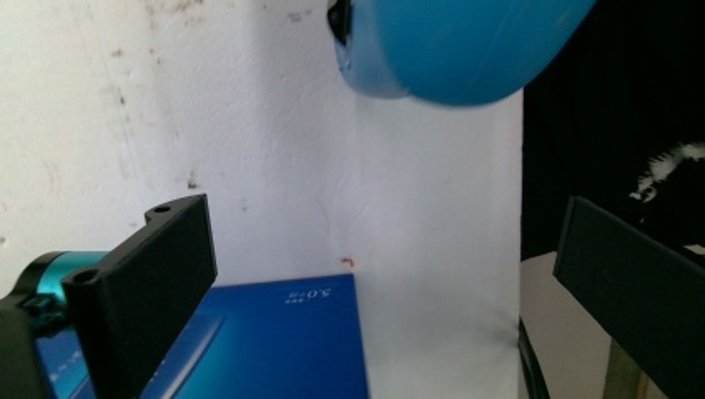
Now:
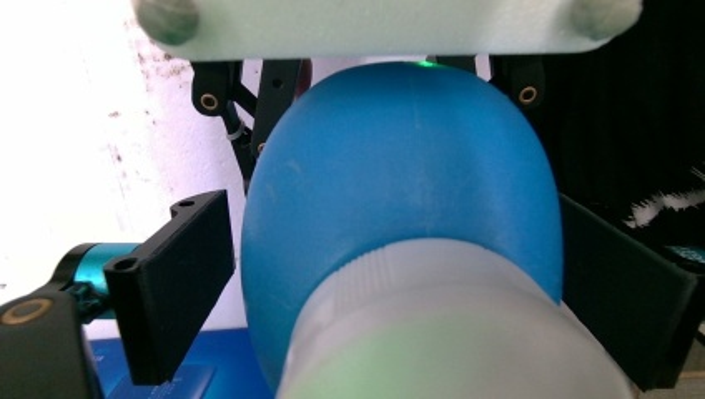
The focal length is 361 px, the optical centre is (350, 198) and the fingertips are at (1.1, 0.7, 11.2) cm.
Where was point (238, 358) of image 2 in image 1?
[252, 308]
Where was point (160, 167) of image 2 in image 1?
[165, 109]
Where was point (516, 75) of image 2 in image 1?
out of view
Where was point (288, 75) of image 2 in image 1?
out of view
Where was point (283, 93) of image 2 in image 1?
out of view
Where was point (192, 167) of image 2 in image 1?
[198, 109]
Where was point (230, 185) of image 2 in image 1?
[238, 128]
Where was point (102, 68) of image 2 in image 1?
[104, 4]
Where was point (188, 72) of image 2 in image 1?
[194, 7]
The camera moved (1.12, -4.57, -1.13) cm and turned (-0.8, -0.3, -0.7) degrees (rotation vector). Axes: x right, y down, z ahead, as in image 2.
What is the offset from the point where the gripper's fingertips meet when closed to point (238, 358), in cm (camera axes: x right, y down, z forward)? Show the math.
In image 1: (252, 308)
Lens distortion: small
Corrected for the turn = (252, 308) rotated by (0.8, 0.3, 0.7) degrees = (253, 301)
Disparity in y = 301 − 358 = -57 px
Pixels from centre = 301 − 198 = 103 px
Depth = (focal length × move down − pixels from centre × move ahead) ÷ disparity = (361 × (-4.57) − 103 × (-1.13)) ÷ (-57) = (-1649.77 − (-116.39)) ÷ (-57) = -1533.38 ÷ (-57) = 26.9 cm
Right of the camera = (x − centre x) × depth ÷ focal length = (238 − 350) × 26.9 ÷ 361 = -8.3 cm
Down from the camera = (y − centre y) × depth ÷ focal length = (358 − 198) × 26.9 ÷ 361 = 11.9 cm
From the fingertips = (right, down, depth) − fingertips = (-8.3, 11.9, 26.9) − (1.1, 0.7, 11.2) = (-9.4, 11.2, 15.7) cm
Is that point where the fingertips would close? no
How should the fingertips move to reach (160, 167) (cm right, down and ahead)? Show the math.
In image 1: (165, 109)
Lens distortion: small
Corrected for the turn = (165, 109) rotated by (0.8, 0.3, 0.7) degrees = (168, 102)
Disparity in y = 102 − 167 = -65 px
Pixels from centre = 102 − 198 = -96 px
Depth = (focal length × move down − pixels from centre × move ahead) ÷ disparity = (361 × (-4.57) − (-96) × (-1.13)) ÷ (-65) = (-1649.77 − 108.48) ÷ (-65) = -1758.25 ÷ (-65) = 27.1 cm
Right of the camera ≈ -14.4 cm
Down from the camera ≈ -2.4 cm
From the fingertips = (right, down, depth) − fingertips = (-14.4, -2.4, 27.1) − (1.1, 0.7, 11.2) = (-15.5, -3.1, 15.9) cm
Is that point where the fingertips would close? no
